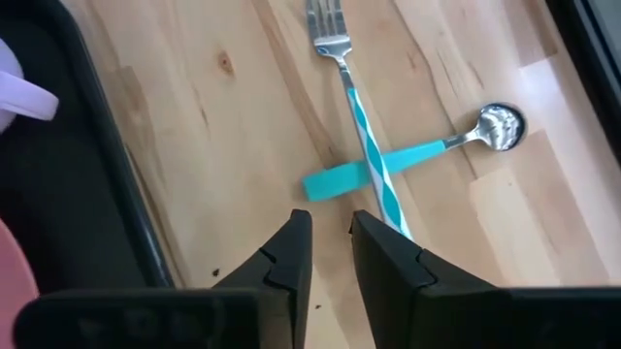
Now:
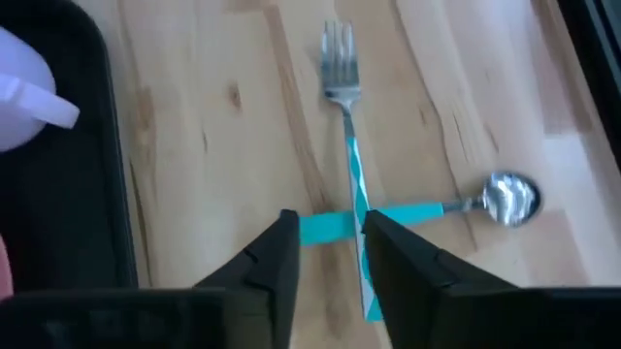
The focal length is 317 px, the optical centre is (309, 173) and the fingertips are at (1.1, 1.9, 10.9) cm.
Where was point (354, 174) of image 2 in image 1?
[361, 124]
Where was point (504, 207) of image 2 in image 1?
[495, 136]
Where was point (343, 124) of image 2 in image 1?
[340, 78]
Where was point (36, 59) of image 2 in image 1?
[3, 48]
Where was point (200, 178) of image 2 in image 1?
[205, 153]
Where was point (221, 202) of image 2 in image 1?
[231, 173]
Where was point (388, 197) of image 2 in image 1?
[391, 141]
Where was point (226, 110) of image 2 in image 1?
[218, 78]
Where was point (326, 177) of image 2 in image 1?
[331, 132]
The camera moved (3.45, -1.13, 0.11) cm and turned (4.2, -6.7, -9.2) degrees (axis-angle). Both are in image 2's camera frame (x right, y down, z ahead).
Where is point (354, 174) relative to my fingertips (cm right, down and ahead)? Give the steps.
Same point in image 1: (361, 124)
Lens distortion: small
Corrected for the turn = (361, 124) rotated by (-4.2, 6.7, 9.2) degrees = (405, 159)
Parallax in x = 405 - 354 = 51 px
Pixels from centre = 405 - 309 = 96 px
Depth = (focal length * move right - pixels from centre * move ahead) / parallax = (317 * 3.45 - 96 * 0.11) / 51 = (1093.65 - 10.56) / 51 = 1083.09 / 51 = 21.2 cm
Right of the camera = (x - centre x) * depth / focal length = (354 - 309) * 21.2 / 317 = 3.0 cm
Down from the camera = (y - centre y) * depth / focal length = (174 - 173) * 21.2 / 317 = 0.1 cm
From the fingertips = (right, down, depth) - fingertips = (3.0, 0.1, 21.2) - (1.1, 1.9, 10.9) = (1.9, -1.8, 10.3) cm
Between the fingers? no
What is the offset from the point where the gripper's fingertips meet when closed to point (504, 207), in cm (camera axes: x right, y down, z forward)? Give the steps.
Same point in image 1: (495, 136)
Lens distortion: small
Corrected for the turn = (495, 136) rotated by (-4.2, 6.7, 9.2) degrees = (550, 193)
Parallax in x = 550 - 504 = 46 px
Pixels from centre = 550 - 309 = 241 px
Depth = (focal length * move right - pixels from centre * move ahead) / parallax = (317 * 3.45 - 241 * 0.11) / 46 = (1093.65 - 26.51) / 46 = 1067.14 / 46 = 23.2 cm
Right of the camera ≈ 14.4 cm
Down from the camera ≈ 2.5 cm
From the fingertips = (right, down, depth) - fingertips = (14.4, 2.5, 23.2) - (1.1, 1.9, 10.9) = (13.3, 0.6, 12.3) cm
Between the fingers? no
